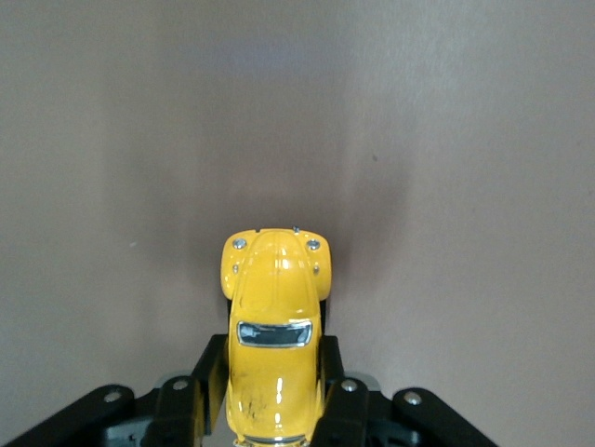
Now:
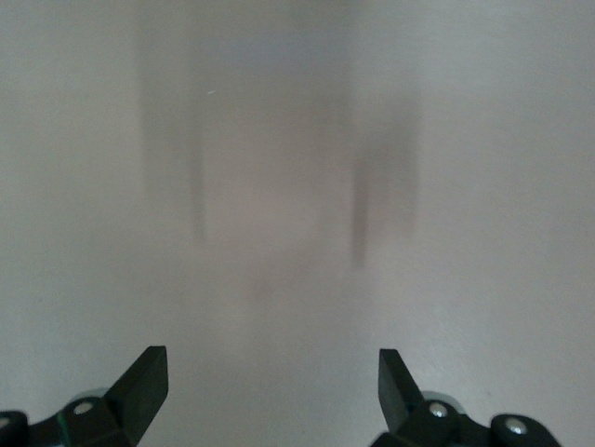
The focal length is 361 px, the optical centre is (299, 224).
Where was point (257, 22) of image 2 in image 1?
[192, 184]
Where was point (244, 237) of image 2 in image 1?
hidden
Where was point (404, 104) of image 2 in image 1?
[352, 288]
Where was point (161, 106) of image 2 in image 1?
[76, 261]
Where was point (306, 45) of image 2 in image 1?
[246, 215]
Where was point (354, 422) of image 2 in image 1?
out of view
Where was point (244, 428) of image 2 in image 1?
out of view
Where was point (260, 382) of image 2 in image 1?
out of view
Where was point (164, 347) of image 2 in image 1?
on the gripper
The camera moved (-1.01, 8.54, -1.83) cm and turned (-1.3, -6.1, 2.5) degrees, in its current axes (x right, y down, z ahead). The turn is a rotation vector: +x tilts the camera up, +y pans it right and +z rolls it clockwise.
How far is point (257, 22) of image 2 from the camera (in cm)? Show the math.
Match in image 1: (192, 184)
Lens distortion: small
Without the rotation = (192, 184) rotated by (1.3, 6.1, -2.5) degrees = (231, 181)
Parallax in y = 181 - 22 = 159 px
Pixels from centre = 181 - 224 = -43 px
Depth = (focal length × move down - pixels from centre × move ahead) / parallax = (361 × 8.54 - (-43) × (-1.83)) / 159 = (3082.94 - 78.69) / 159 = 3004.25 / 159 = 18.9 cm
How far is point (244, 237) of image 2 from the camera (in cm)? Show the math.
Match in image 1: hidden, so can't triangulate
Depth ≈ 21.0 cm
